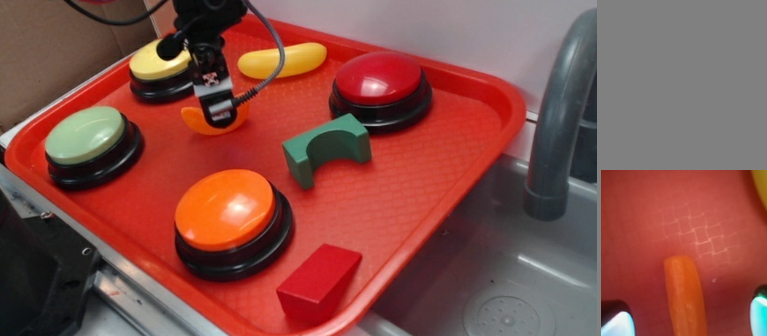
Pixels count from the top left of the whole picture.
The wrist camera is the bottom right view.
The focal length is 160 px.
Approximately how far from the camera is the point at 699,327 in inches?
3.34

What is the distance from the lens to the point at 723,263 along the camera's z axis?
105 mm

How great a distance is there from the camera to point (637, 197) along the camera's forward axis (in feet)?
0.343

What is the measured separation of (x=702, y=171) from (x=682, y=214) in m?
0.033

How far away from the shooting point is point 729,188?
4.17 inches

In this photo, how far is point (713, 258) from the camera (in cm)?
10.5

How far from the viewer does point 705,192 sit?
0.346 feet

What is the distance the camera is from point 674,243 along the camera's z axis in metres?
0.104

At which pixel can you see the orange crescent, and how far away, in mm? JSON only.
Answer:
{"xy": [687, 313], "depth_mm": 83}

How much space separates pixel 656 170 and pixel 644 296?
8.3 centimetres

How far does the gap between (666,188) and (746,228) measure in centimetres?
6.0

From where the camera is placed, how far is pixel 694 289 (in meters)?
0.085

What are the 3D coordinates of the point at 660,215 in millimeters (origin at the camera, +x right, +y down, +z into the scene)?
(-16, -24, 105)

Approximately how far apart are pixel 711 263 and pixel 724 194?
48 mm

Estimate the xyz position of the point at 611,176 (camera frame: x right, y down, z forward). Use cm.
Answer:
(-4.8, -5.0, 10.4)
